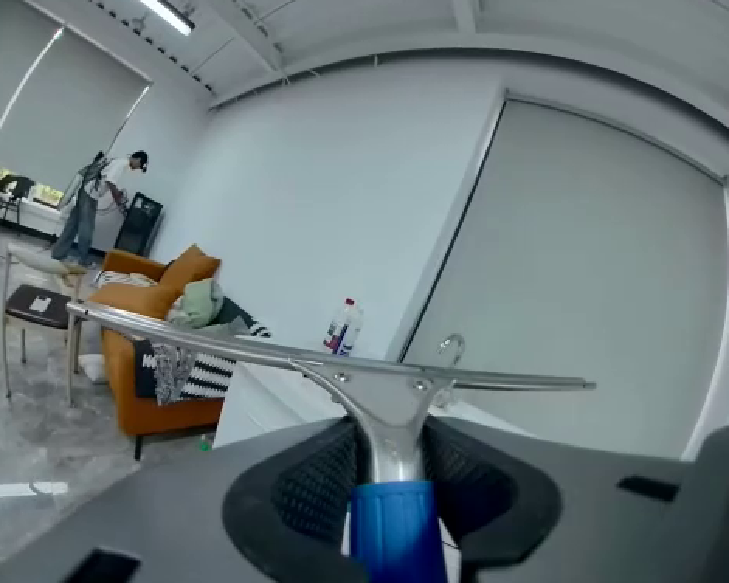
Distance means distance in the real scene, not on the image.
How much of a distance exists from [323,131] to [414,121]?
27.04 inches

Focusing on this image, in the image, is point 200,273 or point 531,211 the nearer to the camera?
point 531,211

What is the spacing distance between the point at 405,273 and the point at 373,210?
0.387 metres

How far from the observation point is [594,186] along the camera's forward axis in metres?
0.806

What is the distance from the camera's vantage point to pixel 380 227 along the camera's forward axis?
3.540ft

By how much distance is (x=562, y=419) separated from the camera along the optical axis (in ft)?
2.285

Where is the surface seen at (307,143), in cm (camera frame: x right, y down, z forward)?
(-41.8, -105.9, 152.5)

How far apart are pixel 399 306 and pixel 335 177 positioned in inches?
34.14

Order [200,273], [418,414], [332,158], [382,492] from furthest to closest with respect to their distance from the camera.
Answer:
[200,273] > [332,158] > [418,414] > [382,492]

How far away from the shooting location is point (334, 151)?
137.3 cm

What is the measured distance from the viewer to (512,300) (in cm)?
90.7

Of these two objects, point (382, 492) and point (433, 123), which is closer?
point (382, 492)

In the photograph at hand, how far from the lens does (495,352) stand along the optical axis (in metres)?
0.892

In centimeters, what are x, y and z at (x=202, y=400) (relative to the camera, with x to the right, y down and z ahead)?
(-72.1, 46.9, 87.4)

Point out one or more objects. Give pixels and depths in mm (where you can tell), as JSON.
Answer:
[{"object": "blue handle", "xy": [404, 555]}, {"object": "blade", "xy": [357, 365], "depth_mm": 122}]

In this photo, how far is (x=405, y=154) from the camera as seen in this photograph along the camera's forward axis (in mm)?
1121

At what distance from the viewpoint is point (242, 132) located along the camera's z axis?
7.039 ft

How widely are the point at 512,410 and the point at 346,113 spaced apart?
2.003 metres
